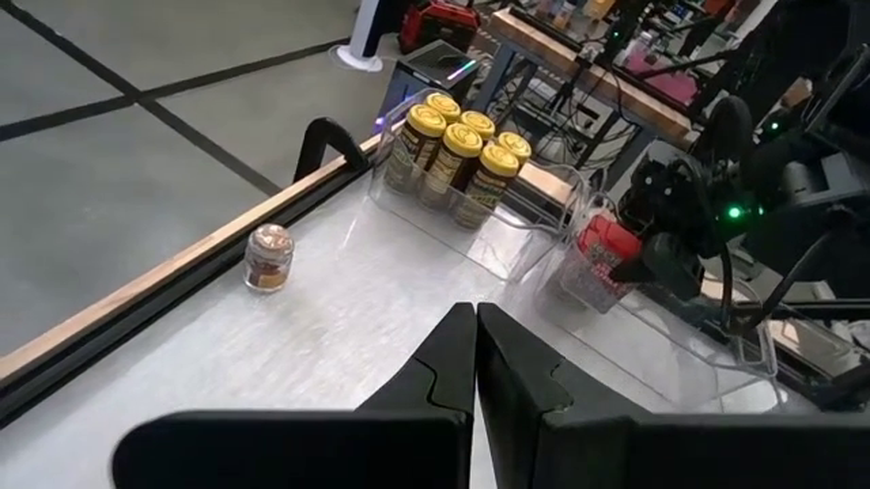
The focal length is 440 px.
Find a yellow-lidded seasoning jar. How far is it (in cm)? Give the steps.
Location: (415, 144)
Edge pixels: (395, 187), (432, 109)
Span in the image = √((432 - 395)² + (187 - 109)²) = 86 px
Physical span ≈ 11.0 cm
Distance = focal length · physical span / span in the image = 440 · 11.0 / 86 = 56.3 cm
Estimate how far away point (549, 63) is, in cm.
155.2
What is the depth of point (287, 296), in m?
0.42
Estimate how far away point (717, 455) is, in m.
0.04
